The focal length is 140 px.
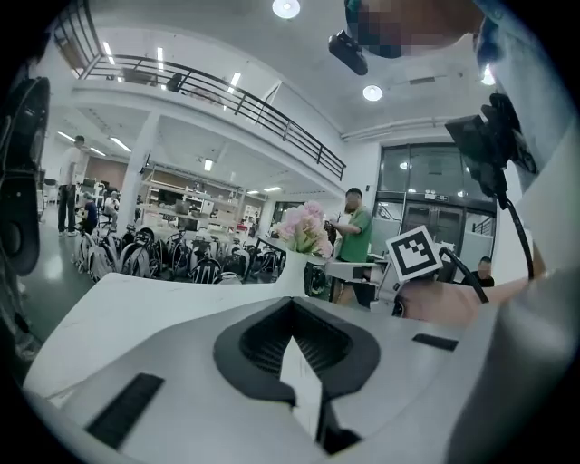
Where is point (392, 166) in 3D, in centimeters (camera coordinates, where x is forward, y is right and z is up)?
(345.4, 324.3, 208.0)

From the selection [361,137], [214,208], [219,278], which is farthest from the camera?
[214,208]

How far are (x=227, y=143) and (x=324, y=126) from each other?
3.192 meters

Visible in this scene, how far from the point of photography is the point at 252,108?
7.933ft

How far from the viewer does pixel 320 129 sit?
363.4 cm

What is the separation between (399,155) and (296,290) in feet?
17.153

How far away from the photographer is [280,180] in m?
4.372

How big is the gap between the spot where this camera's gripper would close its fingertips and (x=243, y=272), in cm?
193.7

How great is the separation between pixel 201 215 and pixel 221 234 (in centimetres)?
74.9

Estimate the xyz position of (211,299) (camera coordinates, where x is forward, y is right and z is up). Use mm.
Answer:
(348, -231, -199)

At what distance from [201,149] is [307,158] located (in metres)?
2.901

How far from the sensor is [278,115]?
2.798m

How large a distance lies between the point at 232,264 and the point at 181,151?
4104mm

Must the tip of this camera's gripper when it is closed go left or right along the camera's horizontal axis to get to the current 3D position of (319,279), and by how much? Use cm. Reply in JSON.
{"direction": "right", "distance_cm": 45.9}

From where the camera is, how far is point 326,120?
371.6 centimetres

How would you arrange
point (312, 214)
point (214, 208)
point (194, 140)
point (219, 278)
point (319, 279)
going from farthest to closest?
point (214, 208)
point (194, 140)
point (319, 279)
point (219, 278)
point (312, 214)

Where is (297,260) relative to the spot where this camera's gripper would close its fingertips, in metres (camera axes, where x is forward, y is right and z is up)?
(0.212, 0.011, -0.014)

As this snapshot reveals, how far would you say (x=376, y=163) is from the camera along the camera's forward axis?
11.634ft

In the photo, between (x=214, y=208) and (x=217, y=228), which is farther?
(x=214, y=208)

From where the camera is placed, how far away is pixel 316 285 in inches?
79.65

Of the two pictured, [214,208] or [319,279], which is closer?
[319,279]

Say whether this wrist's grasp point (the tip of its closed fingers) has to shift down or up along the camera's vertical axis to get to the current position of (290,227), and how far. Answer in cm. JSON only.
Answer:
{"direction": "up", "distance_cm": 6.5}

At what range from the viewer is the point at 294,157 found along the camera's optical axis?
297.1cm

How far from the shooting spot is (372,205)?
3.627 metres

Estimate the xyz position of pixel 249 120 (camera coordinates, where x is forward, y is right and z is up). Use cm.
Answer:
(247.7, -89.0, 250.5)

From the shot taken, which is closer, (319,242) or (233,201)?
(319,242)

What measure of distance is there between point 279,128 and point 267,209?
14.391 feet
